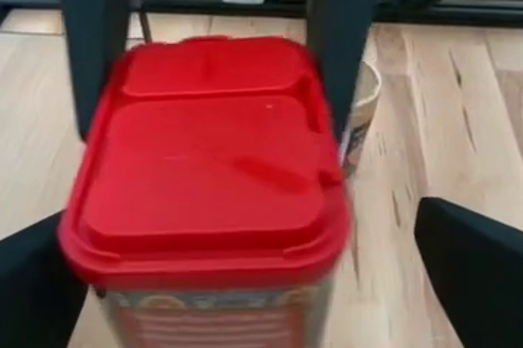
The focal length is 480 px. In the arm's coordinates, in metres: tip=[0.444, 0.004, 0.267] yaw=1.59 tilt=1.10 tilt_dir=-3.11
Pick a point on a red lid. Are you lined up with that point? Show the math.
Red lid: at (208, 209)
Going straight down, the gripper lands at: (260, 224)
Offset right in the image ~ -0.010 m
Offset up in the image ~ -0.021 m, ignoring height (the point only appears above the landing spot because of the viewpoint)
Image right, in the arm's axes = (cos(yaw), sin(yaw)) = (cos(1.59), sin(1.59)) = (-0.019, 1.000)
Image up, in the arm's axes = (-sin(yaw), cos(yaw)) = (-1.000, -0.019)
Move = offset right * image right + offset up * image up = -0.010 * (-0.019, 1.000) + (-0.021) * (-1.000, -0.019) = (0.021, -0.010) m
Goal = tip + move = (0.444, 0.004) + (0.021, -0.010) = (0.465, -0.006) m
Length of the move = sqrt(0.021**2 + (-0.010)**2) = 0.023 m
Lined up (within 0.02 m)? 0.023 >= 0.02, so no
